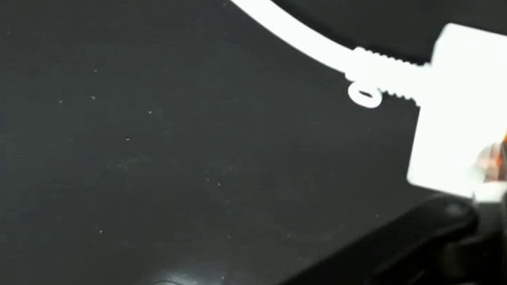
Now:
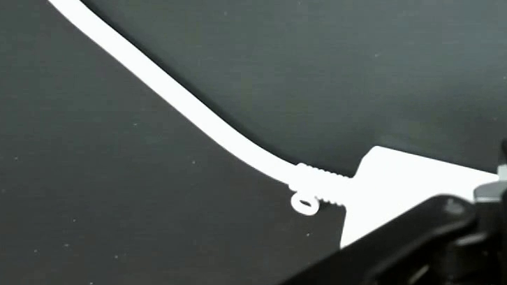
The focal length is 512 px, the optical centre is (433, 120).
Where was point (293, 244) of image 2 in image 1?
[353, 138]
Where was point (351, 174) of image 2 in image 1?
[422, 61]
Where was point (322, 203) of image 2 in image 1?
[386, 96]
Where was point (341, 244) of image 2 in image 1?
[409, 140]
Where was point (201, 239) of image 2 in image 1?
[247, 131]
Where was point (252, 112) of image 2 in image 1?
out of view
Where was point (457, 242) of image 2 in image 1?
on the gripper
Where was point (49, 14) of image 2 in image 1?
out of view
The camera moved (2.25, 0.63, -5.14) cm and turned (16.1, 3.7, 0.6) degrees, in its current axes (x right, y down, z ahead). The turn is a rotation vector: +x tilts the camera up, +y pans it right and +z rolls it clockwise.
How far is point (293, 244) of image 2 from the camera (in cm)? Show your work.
Same point in image 1: (353, 138)
Lens distortion: small
Without the rotation = (353, 138) rotated by (-16.1, -3.7, -0.6) degrees = (314, 290)
Shift in y = 290 − 244 = 46 px
Pixels from centre = 290 − 120 = 170 px
Depth = (focal length × move down − pixels from centre × move ahead) ÷ shift = (512 × 0.63 − 170 × (-5.14)) ÷ 46 = (322.56 − (-873.8)) ÷ 46 = 1196.36 ÷ 46 = 26.0 cm
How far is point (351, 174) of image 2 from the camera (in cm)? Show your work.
Same point in image 1: (422, 61)
Lens distortion: small
Without the rotation = (422, 61) rotated by (-16.1, -3.7, -0.6) degrees = (389, 206)
Shift in x = 389 − 351 = 38 px
Pixels from centre = 389 − 433 = -44 px
Depth = (focal length × move right − pixels from centre × move ahead) ÷ shift = (512 × 2.25 − (-44) × (-5.14)) ÷ 38 = (1152 − 226.16) ÷ 38 = 925.84 ÷ 38 = 24.4 cm
